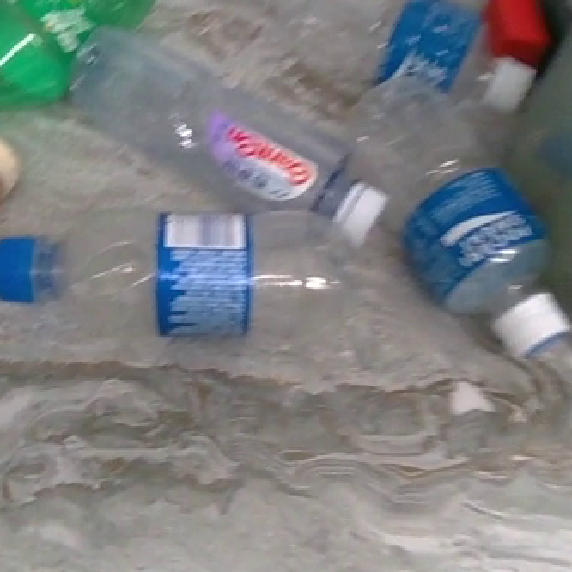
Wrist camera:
- If the small blue bottle at x=432, y=38 is the target, is a leftward correction in the camera view the wrong move?
- yes
- If this photo were turned upside down, which would then appear higher in it: the small blue bottle at x=432, y=38 or the white cap at x=531, y=325?
- the white cap
- Suppose the small blue bottle at x=432, y=38 is rotated so it points at the blue cap at x=16, y=270. Does it then point right or left in the camera's view?
- left
- In the camera's image, would moving the white cap at x=531, y=325 straight to the right head it toward the blue cap at x=16, y=270?
- no
- Suppose the green bottle at x=36, y=28 is rotated so it points at the white cap at x=531, y=325. Does it then point right or left in the camera's view?
- right
